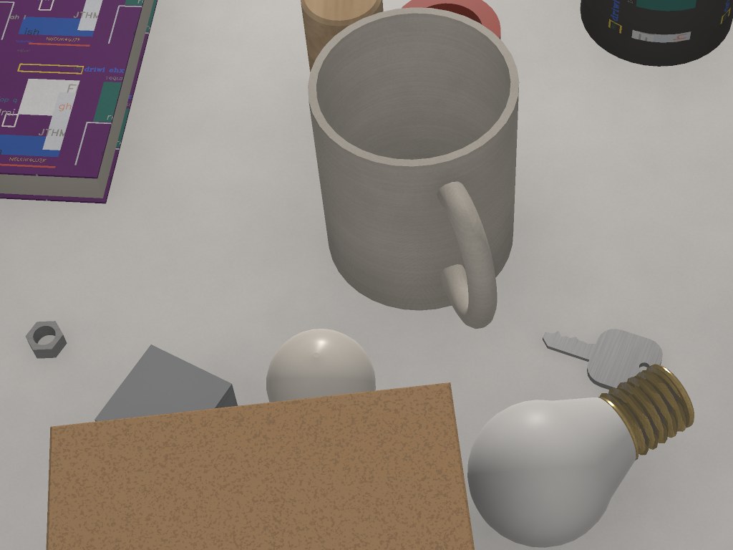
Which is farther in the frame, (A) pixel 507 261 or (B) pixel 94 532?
(A) pixel 507 261

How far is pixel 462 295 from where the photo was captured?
1.791ft

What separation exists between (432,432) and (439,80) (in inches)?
6.85

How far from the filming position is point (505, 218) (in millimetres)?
559

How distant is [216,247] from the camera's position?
0.599 meters

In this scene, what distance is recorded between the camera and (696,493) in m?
0.525

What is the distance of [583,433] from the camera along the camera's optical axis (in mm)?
490

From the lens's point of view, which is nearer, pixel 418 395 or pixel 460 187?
pixel 418 395

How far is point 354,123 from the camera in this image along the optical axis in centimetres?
57.8

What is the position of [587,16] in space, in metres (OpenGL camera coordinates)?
(0.097, 0.113, -0.647)

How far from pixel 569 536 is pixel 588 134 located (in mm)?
197

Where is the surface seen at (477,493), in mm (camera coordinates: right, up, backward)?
(37, -73, -495)

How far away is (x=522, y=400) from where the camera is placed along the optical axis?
21.66 inches

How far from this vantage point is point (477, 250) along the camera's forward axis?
0.501 meters

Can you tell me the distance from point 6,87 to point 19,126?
2.4cm

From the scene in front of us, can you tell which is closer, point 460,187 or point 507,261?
point 460,187

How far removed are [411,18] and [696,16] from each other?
5.58 inches
